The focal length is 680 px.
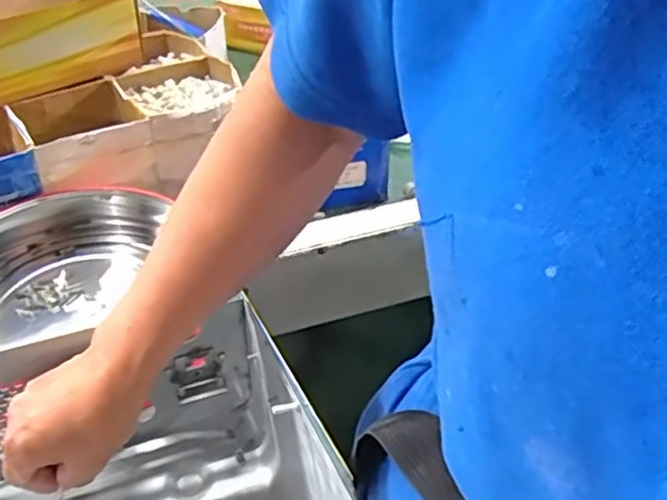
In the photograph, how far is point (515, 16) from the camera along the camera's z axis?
0.190 meters

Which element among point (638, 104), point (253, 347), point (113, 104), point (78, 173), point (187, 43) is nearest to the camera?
point (638, 104)

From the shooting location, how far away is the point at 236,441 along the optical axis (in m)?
0.482

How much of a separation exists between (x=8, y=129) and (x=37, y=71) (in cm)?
7.1

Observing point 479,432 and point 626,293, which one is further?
point 479,432

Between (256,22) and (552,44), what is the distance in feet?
3.324

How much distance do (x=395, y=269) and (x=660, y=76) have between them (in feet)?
1.894

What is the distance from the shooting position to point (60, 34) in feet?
2.287

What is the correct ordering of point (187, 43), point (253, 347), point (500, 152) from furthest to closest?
point (187, 43) → point (253, 347) → point (500, 152)

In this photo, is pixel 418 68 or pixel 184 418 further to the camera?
pixel 184 418

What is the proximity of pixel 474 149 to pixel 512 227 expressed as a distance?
2.9 cm

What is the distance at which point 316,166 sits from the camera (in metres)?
0.368

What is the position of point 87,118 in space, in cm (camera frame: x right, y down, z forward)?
(-28.3, -15.2, 75.0)

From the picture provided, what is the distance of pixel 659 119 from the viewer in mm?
160

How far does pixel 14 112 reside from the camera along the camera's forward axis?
26.78 inches

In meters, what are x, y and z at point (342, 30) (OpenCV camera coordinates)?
(0.002, -0.090, 0.284)

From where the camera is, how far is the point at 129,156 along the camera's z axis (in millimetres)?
675

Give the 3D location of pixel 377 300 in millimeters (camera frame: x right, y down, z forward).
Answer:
(43, 53, 744)

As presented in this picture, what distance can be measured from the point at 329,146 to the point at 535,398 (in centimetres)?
21.2

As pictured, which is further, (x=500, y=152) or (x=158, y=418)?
(x=158, y=418)

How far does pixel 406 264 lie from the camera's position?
73.5cm

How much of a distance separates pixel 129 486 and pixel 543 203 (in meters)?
0.374

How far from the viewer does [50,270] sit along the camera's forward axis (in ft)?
2.057
